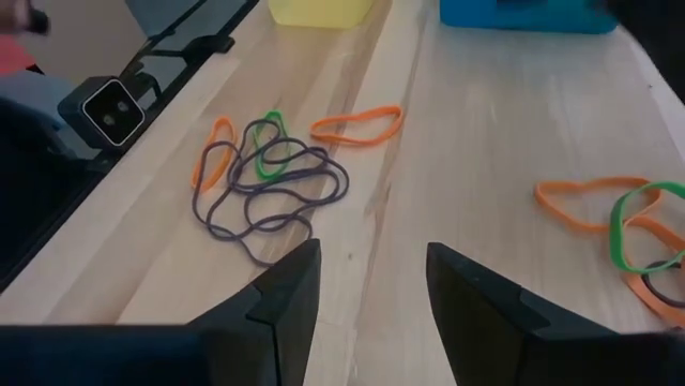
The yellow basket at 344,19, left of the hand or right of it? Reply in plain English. Horizontally, the yellow basket at 344,19 is offset from the gripper to the left.
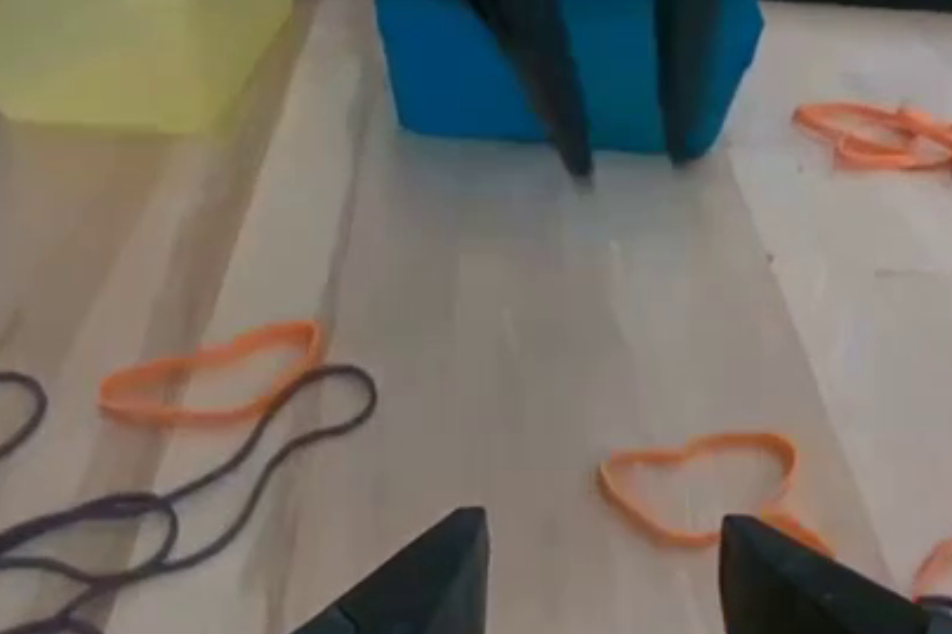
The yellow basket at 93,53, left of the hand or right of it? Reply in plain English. Horizontally, the yellow basket at 93,53 is offset from the gripper to the left.
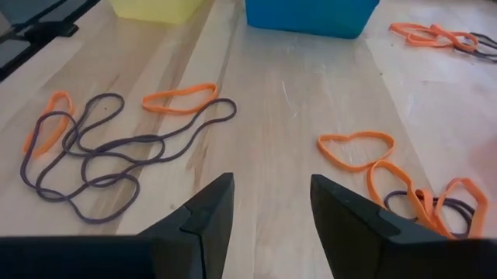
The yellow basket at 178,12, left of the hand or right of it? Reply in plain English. Horizontally, the yellow basket at 178,12 is offset from the gripper to the left.
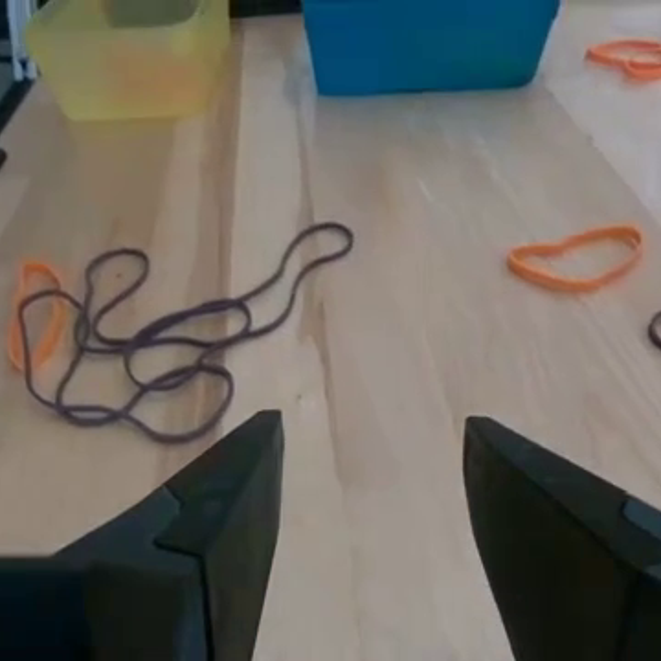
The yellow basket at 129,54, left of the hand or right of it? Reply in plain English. Horizontally, the yellow basket at 129,54 is offset from the gripper to the left.
